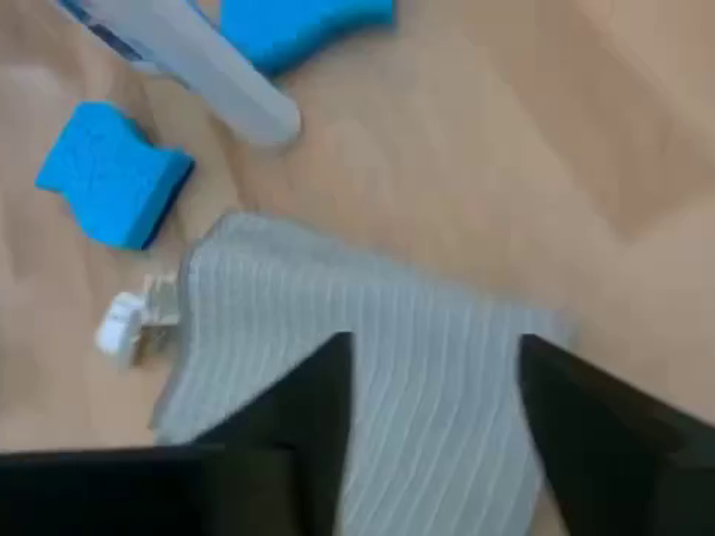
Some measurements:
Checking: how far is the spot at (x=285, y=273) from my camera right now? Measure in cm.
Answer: ~24.1 cm
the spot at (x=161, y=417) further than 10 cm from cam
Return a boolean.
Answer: true
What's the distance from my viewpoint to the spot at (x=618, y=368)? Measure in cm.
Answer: ~17.4 cm
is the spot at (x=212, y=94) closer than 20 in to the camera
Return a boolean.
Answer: true
